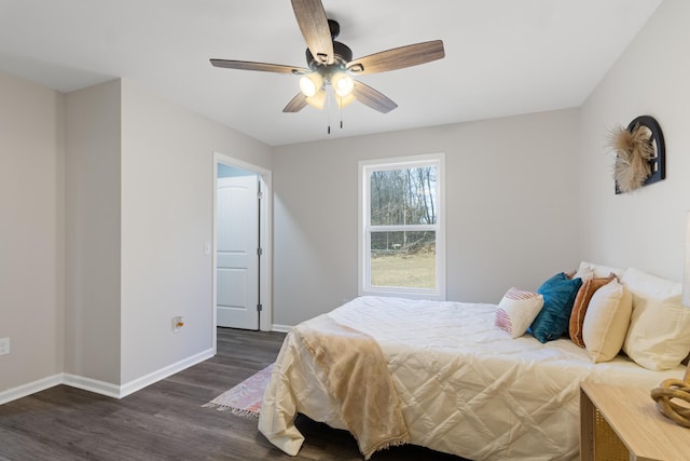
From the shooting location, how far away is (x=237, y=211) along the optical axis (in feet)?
14.7

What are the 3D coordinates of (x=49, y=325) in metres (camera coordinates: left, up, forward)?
(2.46, -0.79, 2.72)

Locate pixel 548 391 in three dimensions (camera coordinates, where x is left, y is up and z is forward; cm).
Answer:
(-98, -77, 158)

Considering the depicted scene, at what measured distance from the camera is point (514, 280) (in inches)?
131

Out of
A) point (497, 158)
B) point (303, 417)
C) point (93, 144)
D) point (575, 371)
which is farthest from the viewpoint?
point (497, 158)

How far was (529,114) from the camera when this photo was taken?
3.29 meters

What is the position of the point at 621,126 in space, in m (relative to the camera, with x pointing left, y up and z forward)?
(-1.88, 0.71, 2.23)

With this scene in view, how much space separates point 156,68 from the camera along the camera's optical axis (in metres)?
2.45

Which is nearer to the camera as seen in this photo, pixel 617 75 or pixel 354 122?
pixel 617 75

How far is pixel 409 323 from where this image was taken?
238 centimetres

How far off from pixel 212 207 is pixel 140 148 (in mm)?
928

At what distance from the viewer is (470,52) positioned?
222 cm

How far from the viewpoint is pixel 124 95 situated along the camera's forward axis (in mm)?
2598

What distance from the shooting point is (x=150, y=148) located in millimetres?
2809

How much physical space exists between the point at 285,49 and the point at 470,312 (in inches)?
95.2

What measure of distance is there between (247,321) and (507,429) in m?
3.49

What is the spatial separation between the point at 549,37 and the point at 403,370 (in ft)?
7.29

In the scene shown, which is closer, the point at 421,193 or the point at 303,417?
the point at 303,417

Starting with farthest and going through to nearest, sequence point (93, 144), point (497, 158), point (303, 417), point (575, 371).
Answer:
1. point (497, 158)
2. point (93, 144)
3. point (303, 417)
4. point (575, 371)

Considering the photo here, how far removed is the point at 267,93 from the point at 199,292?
203cm

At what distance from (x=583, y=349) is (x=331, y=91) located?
2.53 meters

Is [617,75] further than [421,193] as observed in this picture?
No

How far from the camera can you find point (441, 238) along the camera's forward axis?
3639 millimetres
